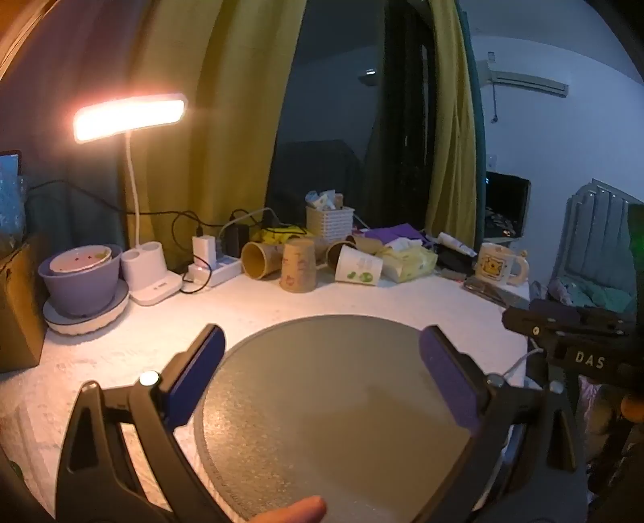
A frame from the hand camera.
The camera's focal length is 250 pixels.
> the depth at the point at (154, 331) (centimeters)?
It's roughly 27.5 cm from the lens.
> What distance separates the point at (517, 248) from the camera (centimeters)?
It's roughly 154.4 cm from the lens.
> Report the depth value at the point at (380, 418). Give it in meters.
0.191 m from the camera.
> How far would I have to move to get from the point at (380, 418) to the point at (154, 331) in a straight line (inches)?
Around 11.8 in.
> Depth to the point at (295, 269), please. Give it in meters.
Looks like 0.427 m.
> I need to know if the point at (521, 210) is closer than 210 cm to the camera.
yes
